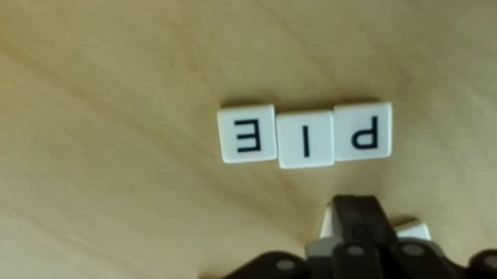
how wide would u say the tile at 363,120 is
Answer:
0.019 m
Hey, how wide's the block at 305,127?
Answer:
0.018 m
